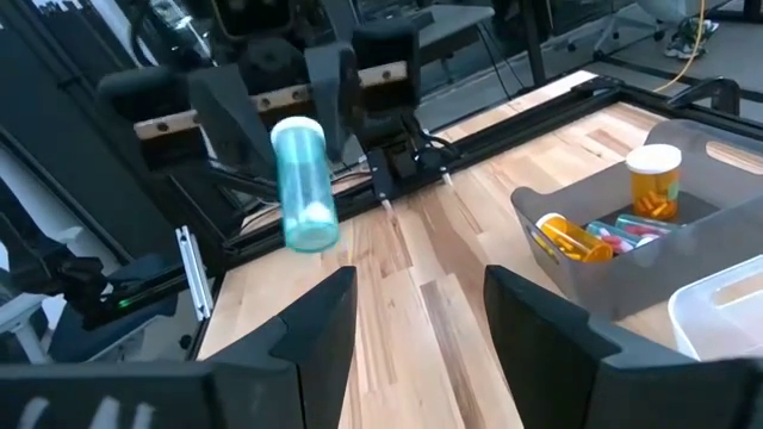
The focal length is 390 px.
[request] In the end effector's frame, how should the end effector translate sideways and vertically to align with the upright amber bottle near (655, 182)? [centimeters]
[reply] right 25.0 centimeters and down 4.8 centimeters
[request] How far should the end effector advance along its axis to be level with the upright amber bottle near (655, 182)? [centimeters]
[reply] 27.0 centimeters
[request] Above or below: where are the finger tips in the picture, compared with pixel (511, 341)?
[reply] above
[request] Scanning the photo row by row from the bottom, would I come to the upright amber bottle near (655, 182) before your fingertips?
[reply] no
